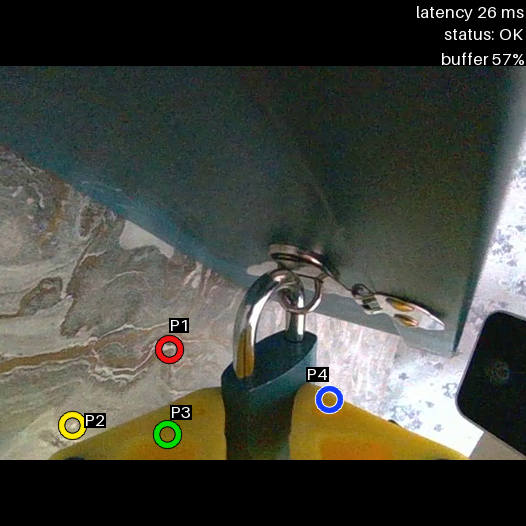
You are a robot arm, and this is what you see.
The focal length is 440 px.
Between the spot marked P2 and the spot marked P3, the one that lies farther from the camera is the spot marked P2.
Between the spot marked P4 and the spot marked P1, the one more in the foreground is the spot marked P4.
